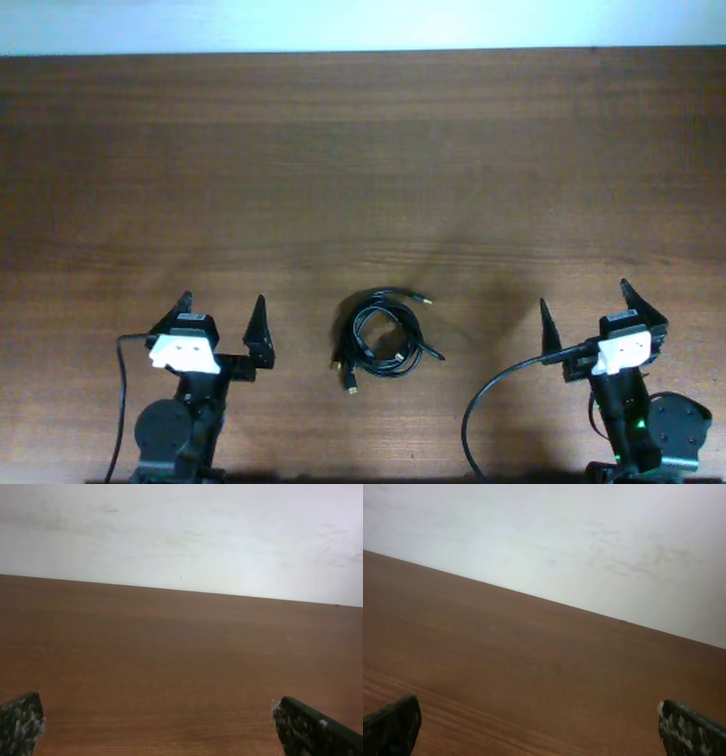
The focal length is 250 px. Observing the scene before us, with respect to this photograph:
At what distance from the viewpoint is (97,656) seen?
36.5 centimetres

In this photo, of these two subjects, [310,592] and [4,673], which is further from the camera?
[310,592]

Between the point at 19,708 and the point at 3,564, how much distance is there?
61.5 centimetres

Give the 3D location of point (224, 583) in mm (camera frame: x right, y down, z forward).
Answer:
(114, -97, 659)

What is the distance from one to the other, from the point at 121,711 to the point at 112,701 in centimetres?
1.9

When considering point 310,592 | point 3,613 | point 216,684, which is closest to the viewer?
point 216,684

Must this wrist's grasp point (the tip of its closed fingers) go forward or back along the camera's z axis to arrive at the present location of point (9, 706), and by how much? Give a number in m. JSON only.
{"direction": "back", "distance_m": 0.022}

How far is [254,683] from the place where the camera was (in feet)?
1.245

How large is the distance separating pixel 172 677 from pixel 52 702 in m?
0.160

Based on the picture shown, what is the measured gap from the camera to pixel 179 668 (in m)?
0.379

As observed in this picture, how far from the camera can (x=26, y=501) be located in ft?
1.607

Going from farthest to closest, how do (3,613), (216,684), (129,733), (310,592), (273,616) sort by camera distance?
(310,592), (273,616), (3,613), (216,684), (129,733)

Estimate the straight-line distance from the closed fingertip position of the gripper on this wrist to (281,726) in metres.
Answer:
0.047

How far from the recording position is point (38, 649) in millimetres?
354

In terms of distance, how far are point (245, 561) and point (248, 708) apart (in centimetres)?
41.2

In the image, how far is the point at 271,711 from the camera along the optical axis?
33.7 centimetres

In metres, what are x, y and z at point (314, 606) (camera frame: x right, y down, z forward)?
(0.370, -0.039, 0.709)

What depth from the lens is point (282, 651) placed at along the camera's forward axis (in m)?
0.475

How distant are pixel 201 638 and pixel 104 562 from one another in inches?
12.07

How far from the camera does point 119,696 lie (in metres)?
0.308

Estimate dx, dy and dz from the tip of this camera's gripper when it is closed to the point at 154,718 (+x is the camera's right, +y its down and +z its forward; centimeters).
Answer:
(-2.5, 8.4, 19.6)

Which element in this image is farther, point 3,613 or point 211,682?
point 3,613

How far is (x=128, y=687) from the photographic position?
326mm

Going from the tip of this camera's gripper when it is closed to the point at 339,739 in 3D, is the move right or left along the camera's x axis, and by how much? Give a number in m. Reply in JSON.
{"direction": "right", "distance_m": 0.050}

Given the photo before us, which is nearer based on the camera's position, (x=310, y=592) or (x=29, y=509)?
(x=29, y=509)

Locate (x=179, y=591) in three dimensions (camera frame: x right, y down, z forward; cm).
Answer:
(-0.6, -7.3, 63.4)

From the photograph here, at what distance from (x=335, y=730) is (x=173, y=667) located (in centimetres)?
31.3
